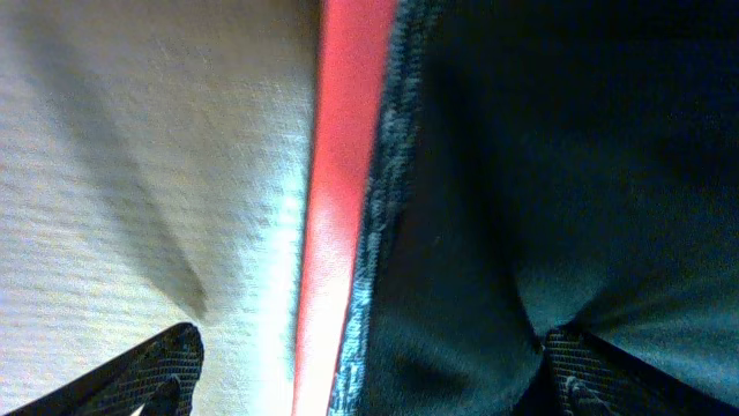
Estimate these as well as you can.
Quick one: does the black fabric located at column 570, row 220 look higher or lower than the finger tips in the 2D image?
The black fabric located at column 570, row 220 is higher in the 2D image.
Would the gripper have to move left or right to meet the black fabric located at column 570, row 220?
Confirmed: right.
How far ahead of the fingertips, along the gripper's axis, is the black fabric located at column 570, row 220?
I'd say 0.8 centimetres.
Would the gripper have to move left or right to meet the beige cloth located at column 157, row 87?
Easy: left.
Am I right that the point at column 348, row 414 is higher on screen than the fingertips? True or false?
False.
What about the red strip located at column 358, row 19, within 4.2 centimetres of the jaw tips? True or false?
false
